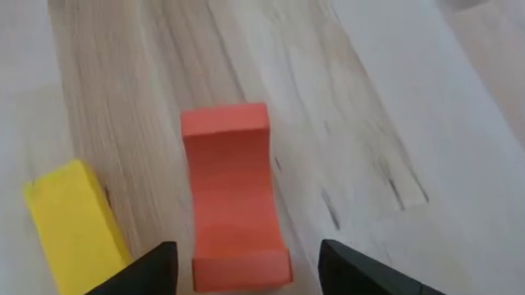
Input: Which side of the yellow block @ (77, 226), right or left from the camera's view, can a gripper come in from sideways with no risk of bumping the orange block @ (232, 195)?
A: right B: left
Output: B
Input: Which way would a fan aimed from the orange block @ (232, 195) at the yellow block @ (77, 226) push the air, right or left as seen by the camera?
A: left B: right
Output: A
